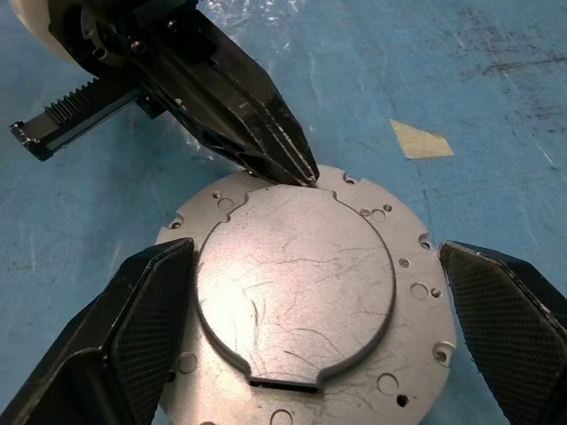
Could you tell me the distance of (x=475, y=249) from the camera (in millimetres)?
88

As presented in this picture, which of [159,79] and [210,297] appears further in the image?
[159,79]

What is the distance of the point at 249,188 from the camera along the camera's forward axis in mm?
115

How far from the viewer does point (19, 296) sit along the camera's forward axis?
0.14 metres

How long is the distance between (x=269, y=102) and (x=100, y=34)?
6.6 cm

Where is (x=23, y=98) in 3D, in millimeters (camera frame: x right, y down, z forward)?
(-156, -70, 209)

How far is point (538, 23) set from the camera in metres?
0.24

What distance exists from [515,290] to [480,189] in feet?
0.36

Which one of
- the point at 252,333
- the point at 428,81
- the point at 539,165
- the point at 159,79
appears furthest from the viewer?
the point at 428,81

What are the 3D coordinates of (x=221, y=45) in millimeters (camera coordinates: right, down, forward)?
(-19, -55, 114)

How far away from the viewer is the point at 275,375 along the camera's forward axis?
76 mm

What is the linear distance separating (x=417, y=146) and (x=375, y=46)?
0.09 metres

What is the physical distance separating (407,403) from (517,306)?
0.103ft

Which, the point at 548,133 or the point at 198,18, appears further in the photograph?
the point at 548,133

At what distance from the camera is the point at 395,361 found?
0.08m

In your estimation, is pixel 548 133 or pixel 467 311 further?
pixel 548 133

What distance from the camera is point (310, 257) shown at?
93mm

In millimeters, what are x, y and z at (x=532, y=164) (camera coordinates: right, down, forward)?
(125, -25, 171)

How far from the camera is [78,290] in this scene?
0.466 feet

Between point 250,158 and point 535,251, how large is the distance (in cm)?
12.7

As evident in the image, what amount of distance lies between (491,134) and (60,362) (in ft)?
0.67

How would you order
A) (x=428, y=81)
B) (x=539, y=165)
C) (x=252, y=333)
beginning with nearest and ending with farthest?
(x=252, y=333), (x=539, y=165), (x=428, y=81)

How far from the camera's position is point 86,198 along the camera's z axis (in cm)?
16.6
